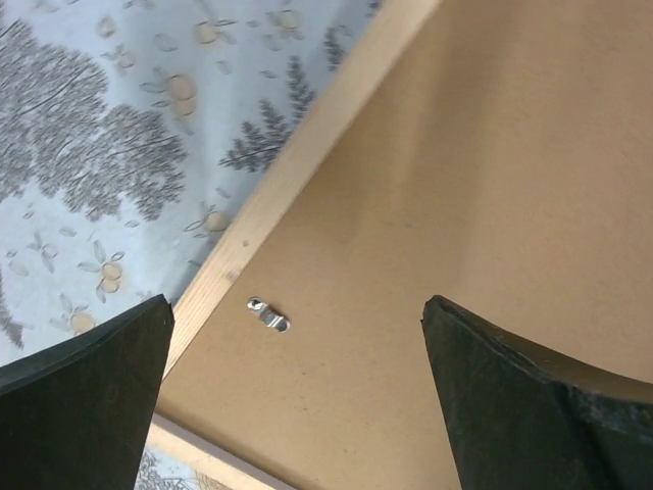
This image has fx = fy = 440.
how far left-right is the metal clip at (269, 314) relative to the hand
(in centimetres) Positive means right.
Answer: -1.3
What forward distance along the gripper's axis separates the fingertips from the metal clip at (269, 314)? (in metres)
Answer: 0.029
